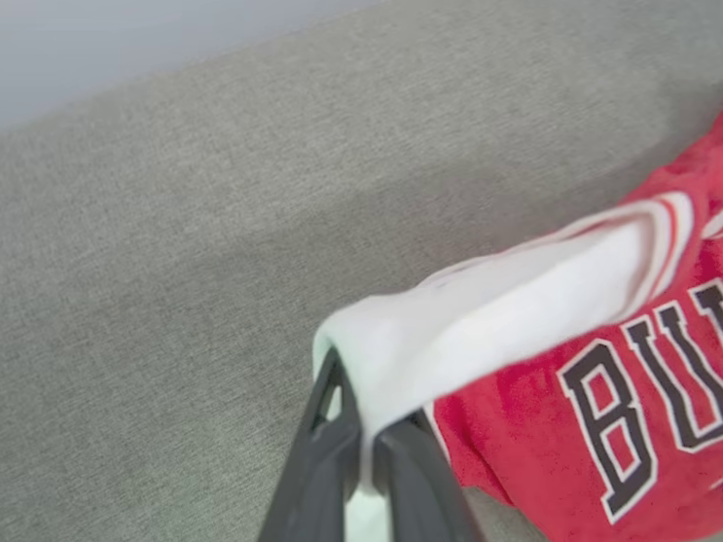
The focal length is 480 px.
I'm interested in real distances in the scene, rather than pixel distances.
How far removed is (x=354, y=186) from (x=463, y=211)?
58 millimetres

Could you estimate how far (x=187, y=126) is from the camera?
0.825ft

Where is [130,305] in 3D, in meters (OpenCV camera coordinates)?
(-0.108, 0.016, 0.224)

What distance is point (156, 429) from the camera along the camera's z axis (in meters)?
0.21

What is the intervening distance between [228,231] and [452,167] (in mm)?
122

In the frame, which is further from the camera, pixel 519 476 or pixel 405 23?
pixel 405 23

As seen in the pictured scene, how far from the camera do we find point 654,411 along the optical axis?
7.93 inches

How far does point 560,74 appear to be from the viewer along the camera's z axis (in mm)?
289

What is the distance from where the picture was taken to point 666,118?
288 millimetres

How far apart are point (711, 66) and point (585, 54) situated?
92mm

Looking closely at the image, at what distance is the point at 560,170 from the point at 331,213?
129 millimetres

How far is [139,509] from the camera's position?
7.88 inches

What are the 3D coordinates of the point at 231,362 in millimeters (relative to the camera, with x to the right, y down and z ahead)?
(-60, 42, 220)

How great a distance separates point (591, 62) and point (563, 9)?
40 millimetres

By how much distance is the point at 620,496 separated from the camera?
0.19 metres

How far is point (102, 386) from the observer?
21.3 cm

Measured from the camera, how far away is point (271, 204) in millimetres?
243

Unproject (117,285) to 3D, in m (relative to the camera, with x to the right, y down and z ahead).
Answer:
(-0.115, 0.007, 0.226)

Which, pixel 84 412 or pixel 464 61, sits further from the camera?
pixel 464 61

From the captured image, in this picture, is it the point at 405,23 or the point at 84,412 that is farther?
the point at 405,23
